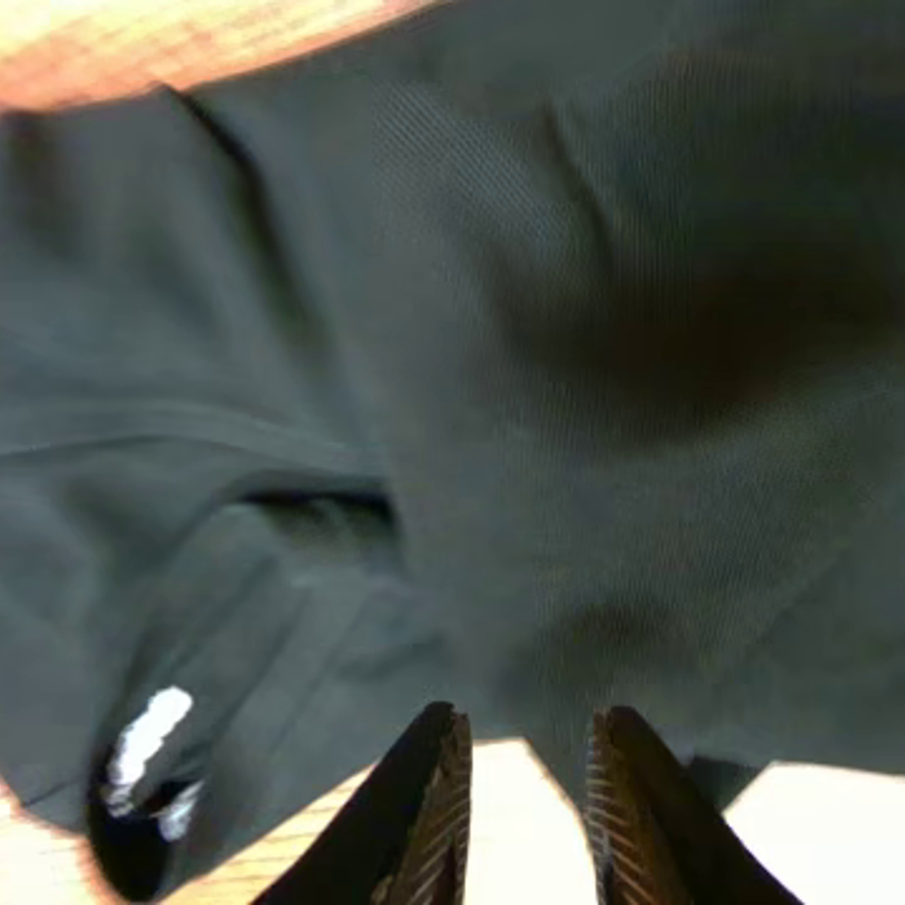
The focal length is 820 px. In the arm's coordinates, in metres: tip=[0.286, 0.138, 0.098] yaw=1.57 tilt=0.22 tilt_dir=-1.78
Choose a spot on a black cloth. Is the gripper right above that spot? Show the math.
Black cloth: pixel (491, 363)
Going straight down, the gripper lands at: (607, 491)
Error right in the image ≈ -0.025 m
Error up in the image ≈ 0.024 m
Image right, in the arm's axes = (cos(yaw), sin(yaw)) = (cos(1.57), sin(1.57)) = (0.001, 1.000)
Image up, in the arm's axes = (-sin(yaw), cos(yaw)) = (-1.000, 0.001)
Move = error right · image right + error up · image up = -0.025 · (0.001, 1.000) + 0.024 · (-1.000, 0.001) = (-0.024, -0.025) m
Target = tip + move = (0.286, 0.138) + (-0.024, -0.025) = (0.262, 0.113) m
Distance to move = √((-0.024)² + (-0.025)²) = 0.035 m
Lined up (within 0.02 m)? 0.035 ≥ 0.02, so no
